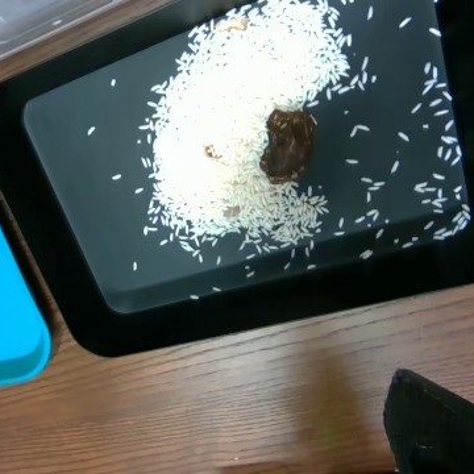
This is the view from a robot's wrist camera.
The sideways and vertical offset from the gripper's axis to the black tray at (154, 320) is 19mm left and 117mm down.
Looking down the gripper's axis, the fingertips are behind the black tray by 188mm.
